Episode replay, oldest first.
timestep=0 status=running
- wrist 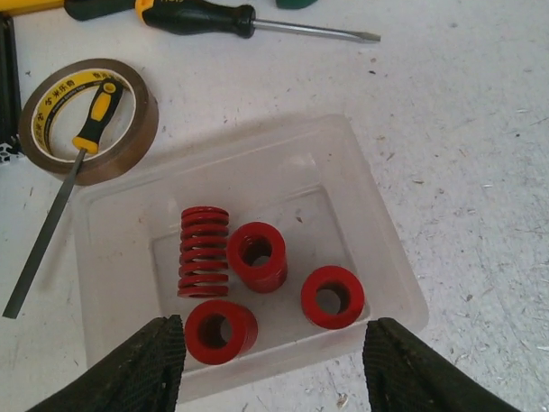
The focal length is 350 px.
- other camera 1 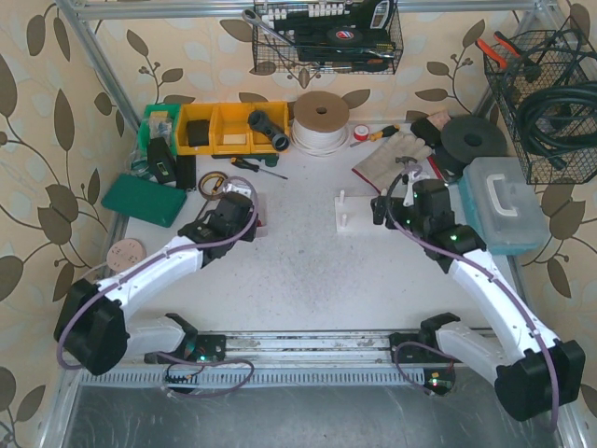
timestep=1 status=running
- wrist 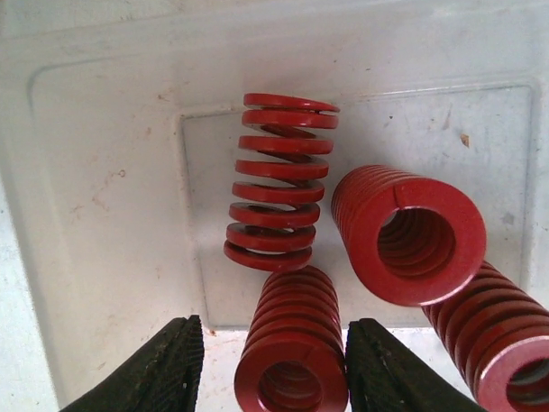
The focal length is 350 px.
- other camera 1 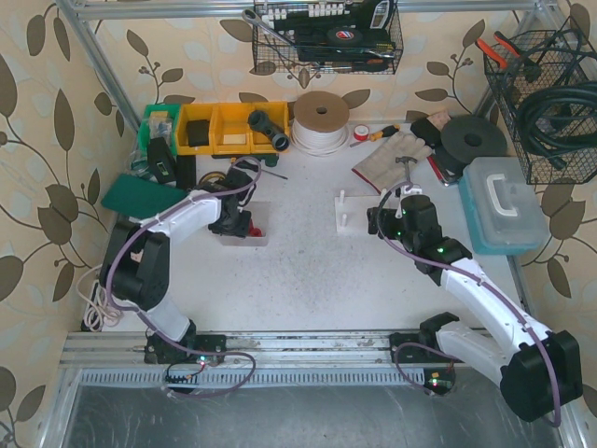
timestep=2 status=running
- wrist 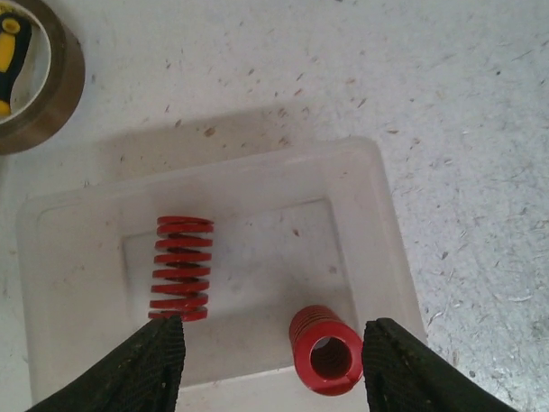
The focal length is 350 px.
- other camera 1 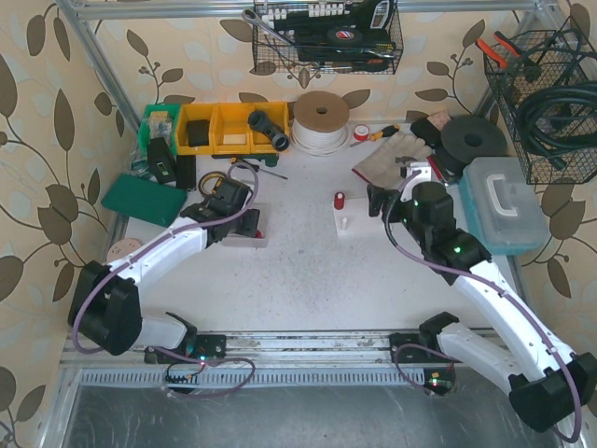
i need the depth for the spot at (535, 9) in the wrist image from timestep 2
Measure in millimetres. 223 millimetres
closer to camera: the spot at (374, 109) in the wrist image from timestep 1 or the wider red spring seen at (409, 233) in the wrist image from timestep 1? The wider red spring seen at (409, 233) in the wrist image from timestep 1
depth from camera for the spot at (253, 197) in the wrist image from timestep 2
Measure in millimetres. 205 millimetres
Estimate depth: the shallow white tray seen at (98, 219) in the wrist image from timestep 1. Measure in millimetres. 143 millimetres
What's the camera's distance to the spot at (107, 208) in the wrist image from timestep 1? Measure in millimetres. 142 millimetres
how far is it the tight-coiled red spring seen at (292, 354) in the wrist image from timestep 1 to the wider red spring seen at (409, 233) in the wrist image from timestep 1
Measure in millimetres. 48 millimetres
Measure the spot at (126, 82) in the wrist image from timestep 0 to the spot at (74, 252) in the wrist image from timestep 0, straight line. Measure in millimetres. 128 millimetres
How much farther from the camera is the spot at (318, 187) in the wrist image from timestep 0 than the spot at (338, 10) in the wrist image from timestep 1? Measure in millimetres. 121 millimetres
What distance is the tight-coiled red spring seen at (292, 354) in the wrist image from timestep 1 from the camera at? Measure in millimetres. 80 millimetres
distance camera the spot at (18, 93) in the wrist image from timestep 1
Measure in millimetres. 136 millimetres
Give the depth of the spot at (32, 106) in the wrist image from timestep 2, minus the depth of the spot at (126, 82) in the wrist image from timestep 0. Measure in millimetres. -63 millimetres
